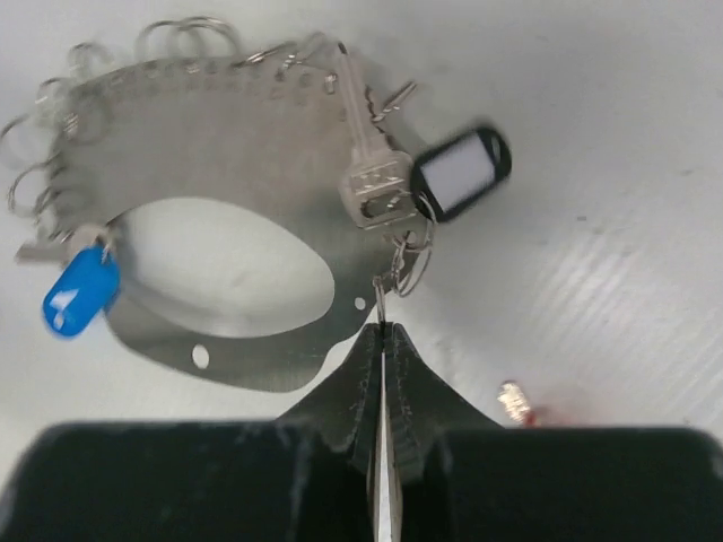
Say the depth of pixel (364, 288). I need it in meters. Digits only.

0.182

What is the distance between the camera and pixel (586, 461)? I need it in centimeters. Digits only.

3.1

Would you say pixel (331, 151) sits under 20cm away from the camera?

Yes

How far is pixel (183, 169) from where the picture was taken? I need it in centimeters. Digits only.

19.5

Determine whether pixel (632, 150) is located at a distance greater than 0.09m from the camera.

Yes

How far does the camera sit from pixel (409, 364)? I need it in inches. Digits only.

4.3

